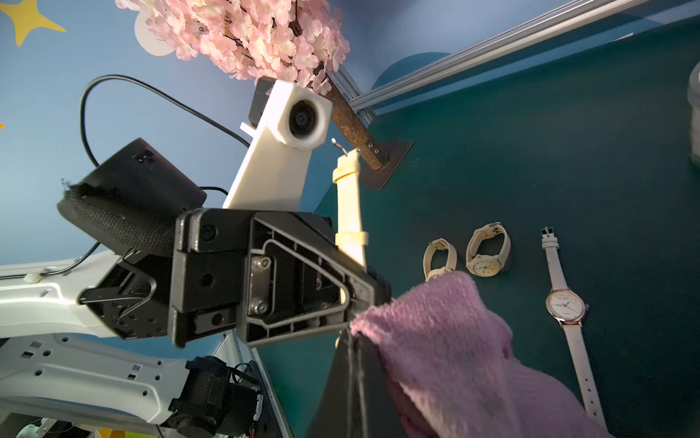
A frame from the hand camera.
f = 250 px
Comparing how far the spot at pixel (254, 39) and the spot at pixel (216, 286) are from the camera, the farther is the spot at pixel (254, 39).
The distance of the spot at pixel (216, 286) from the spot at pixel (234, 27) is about 46.6 cm.
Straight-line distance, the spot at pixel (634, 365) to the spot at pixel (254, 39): 60.9 cm.
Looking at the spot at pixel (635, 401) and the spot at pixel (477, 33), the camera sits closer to the spot at pixel (635, 401).
